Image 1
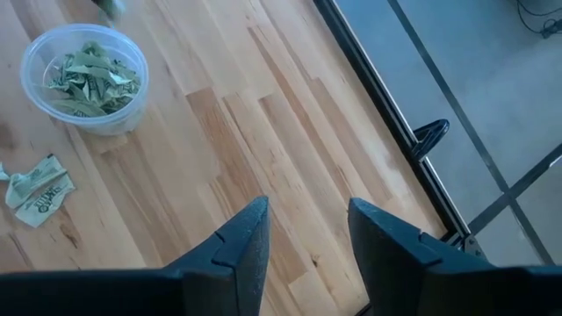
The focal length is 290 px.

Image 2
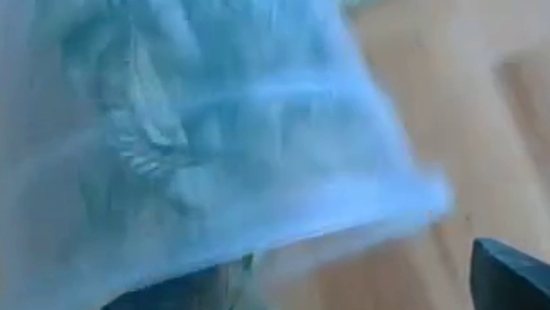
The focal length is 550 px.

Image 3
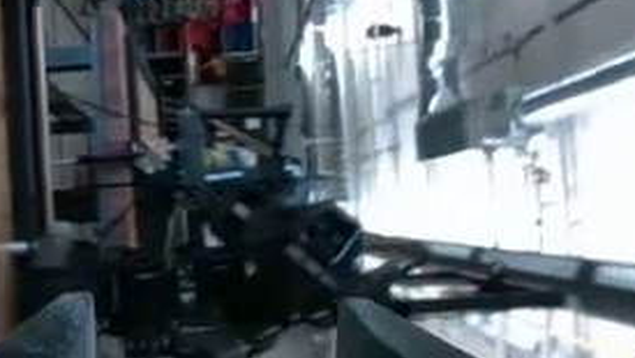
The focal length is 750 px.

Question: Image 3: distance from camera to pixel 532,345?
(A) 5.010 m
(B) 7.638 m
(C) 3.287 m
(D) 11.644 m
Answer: C

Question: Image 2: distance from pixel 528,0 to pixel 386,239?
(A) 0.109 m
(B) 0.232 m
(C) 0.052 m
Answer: A

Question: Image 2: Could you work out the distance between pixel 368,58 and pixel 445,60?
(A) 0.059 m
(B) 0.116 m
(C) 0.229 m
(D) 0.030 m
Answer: D

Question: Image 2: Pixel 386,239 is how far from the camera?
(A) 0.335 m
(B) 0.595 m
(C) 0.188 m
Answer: C

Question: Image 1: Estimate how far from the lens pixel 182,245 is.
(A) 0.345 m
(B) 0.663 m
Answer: A

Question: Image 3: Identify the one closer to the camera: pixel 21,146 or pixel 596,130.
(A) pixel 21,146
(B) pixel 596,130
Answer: A

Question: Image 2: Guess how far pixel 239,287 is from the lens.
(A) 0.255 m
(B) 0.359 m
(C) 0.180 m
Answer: C

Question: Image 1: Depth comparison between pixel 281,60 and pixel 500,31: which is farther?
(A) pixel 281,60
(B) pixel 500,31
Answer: B

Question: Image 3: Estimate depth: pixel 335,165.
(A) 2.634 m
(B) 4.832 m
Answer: B

